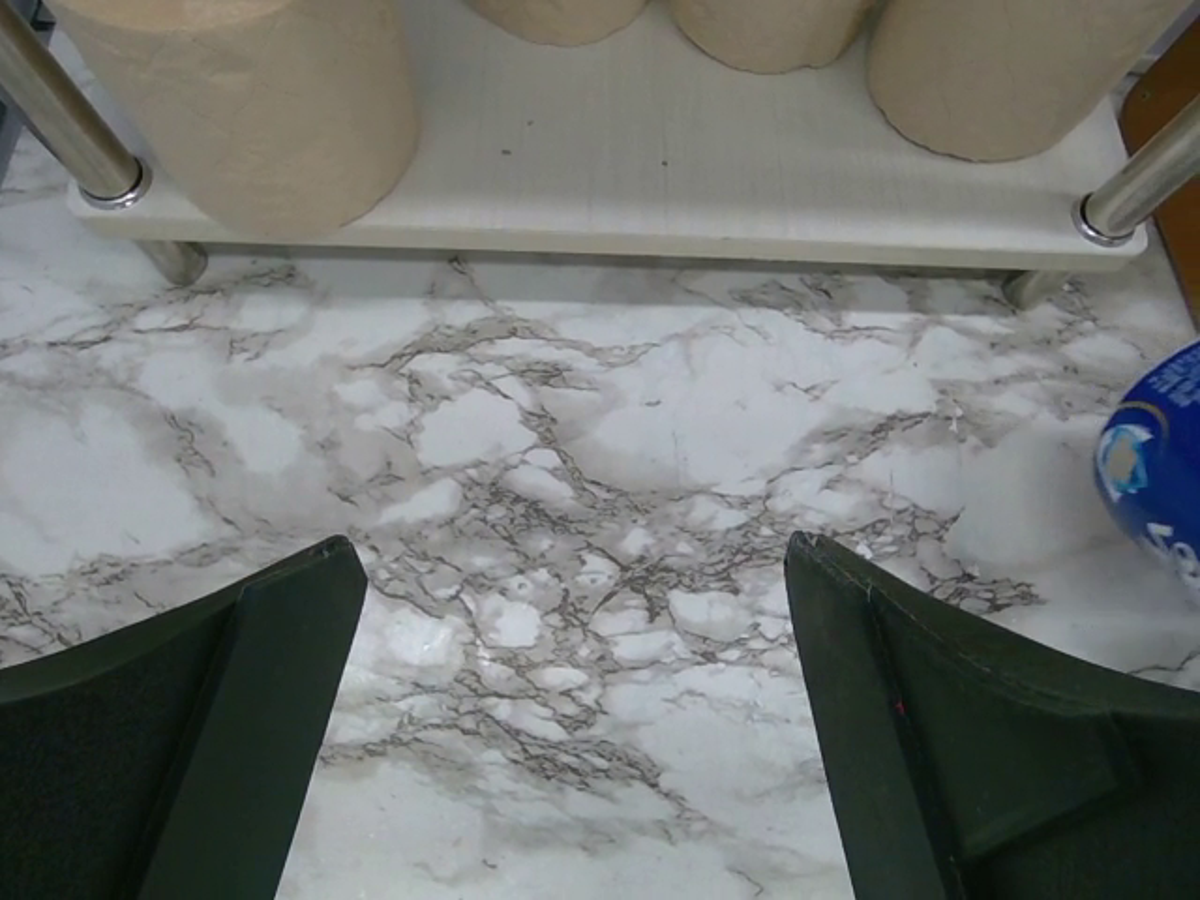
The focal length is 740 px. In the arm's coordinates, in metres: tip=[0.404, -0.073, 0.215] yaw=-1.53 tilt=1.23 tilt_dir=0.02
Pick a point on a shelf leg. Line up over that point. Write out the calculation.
Shelf leg: at (68, 126)
Going straight down, the gripper lands at: (562, 651)
Offset right in the image ~ -0.197 m
Offset up in the image ~ 0.187 m
Image right, in the arm's axes = (cos(yaw), sin(yaw)) = (cos(-1.53), sin(-1.53)) = (0.041, -0.999)
Image up, in the arm's axes = (-sin(yaw), cos(yaw)) = (0.999, 0.041)
Move = offset right * image right + offset up * image up = -0.197 * (0.041, -0.999) + 0.187 * (0.999, 0.041) = (0.179, 0.204) m
Goal = tip + move = (0.404, -0.073) + (0.179, 0.204) = (0.583, 0.131) m
Distance to move = sqrt(0.179**2 + 0.204**2) = 0.271 m
Lined up before moving (within 0.02 m)? 0.271 >= 0.02, so no
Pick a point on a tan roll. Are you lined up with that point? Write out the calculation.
Tan roll: at (272, 104)
Going straight down, the gripper lands at: (562, 651)
Offset right in the image ~ -0.104 m
Offset up in the image ~ 0.169 m
Image right, in the arm's axes = (cos(yaw), sin(yaw)) = (cos(-1.53), sin(-1.53)) = (0.041, -0.999)
Image up, in the arm's axes = (-sin(yaw), cos(yaw)) = (0.999, 0.041)
Move = offset right * image right + offset up * image up = -0.104 * (0.041, -0.999) + 0.169 * (0.999, 0.041) = (0.165, 0.111) m
Goal = tip + move = (0.404, -0.073) + (0.165, 0.111) = (0.569, 0.038) m
Distance to move = sqrt(0.165**2 + 0.111**2) = 0.199 m
Lined up (within 0.02 m)? 0.199 >= 0.02, so no
